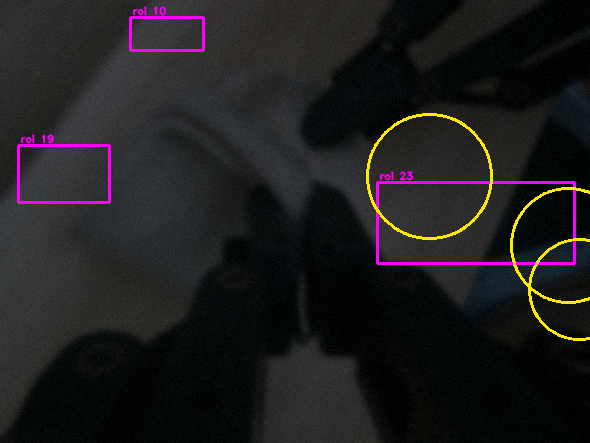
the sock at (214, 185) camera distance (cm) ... 11.7
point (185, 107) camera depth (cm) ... 10.1
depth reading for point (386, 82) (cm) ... 12.4
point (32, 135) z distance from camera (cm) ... 12.7
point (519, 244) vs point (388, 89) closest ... point (388, 89)
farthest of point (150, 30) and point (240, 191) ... point (150, 30)
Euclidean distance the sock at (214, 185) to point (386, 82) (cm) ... 6.1
